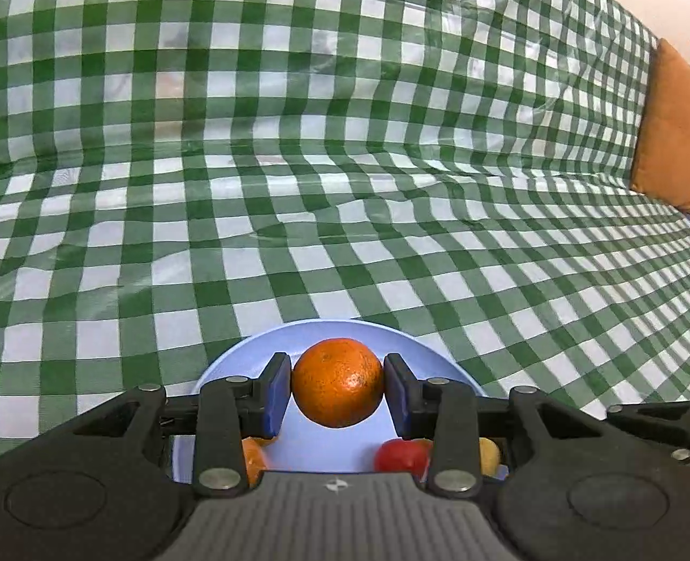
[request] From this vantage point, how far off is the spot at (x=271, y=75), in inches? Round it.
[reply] 17 inches
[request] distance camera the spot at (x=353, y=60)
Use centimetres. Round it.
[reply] 45 centimetres
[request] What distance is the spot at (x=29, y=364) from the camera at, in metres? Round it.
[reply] 0.21 metres
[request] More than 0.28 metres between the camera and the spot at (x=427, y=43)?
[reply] yep
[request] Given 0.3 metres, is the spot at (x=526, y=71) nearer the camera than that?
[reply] nope
